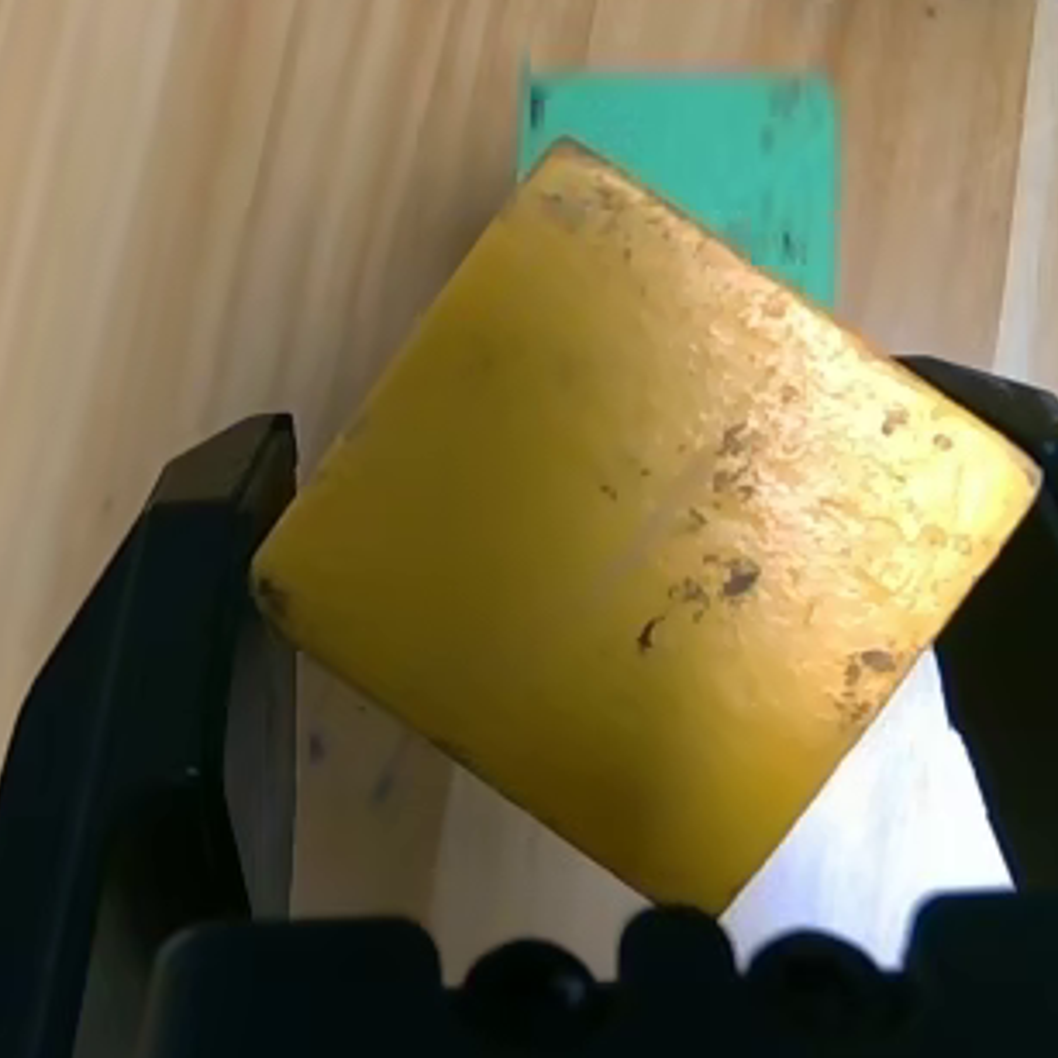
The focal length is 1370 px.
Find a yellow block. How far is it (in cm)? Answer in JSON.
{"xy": [639, 529], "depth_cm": 9.2}
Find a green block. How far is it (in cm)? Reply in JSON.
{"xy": [739, 149], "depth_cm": 17.1}
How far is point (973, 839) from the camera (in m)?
0.22
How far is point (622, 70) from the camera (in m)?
0.26
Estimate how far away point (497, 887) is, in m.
0.23
